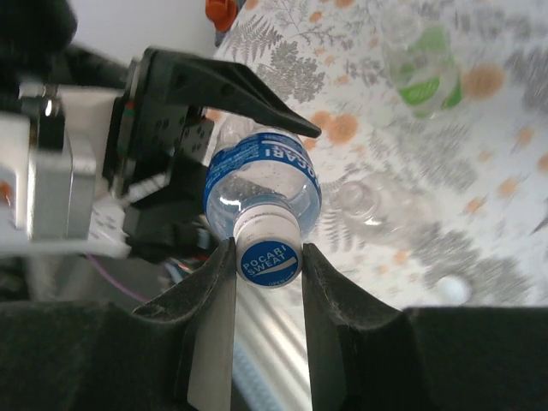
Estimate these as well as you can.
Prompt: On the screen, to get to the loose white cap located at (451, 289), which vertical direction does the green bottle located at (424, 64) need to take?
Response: down

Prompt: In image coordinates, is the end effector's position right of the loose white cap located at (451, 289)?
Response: nope

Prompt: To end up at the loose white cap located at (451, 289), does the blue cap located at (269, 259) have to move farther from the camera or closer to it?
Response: farther

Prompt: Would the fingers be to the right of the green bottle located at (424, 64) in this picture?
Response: nope

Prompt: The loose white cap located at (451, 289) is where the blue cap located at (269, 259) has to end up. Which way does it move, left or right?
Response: right

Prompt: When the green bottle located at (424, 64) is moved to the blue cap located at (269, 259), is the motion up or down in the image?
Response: down

